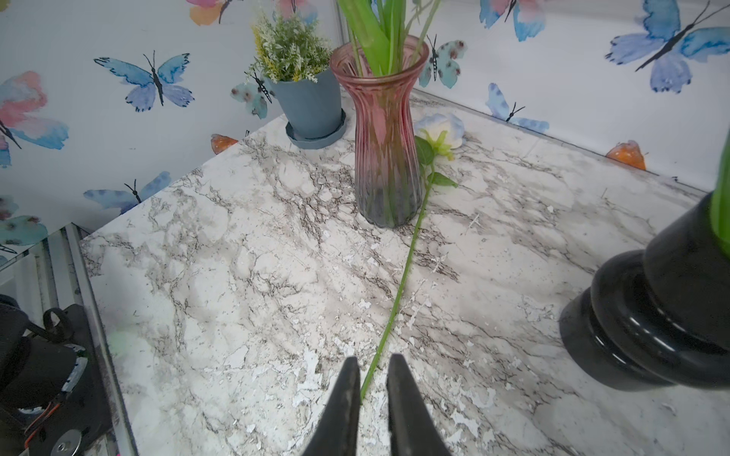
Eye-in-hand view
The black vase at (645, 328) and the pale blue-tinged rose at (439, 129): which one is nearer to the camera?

the black vase

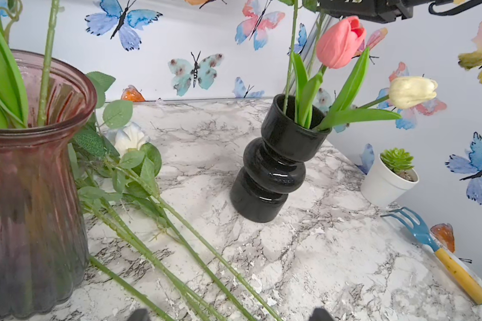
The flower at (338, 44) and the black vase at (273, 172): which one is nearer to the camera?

the flower

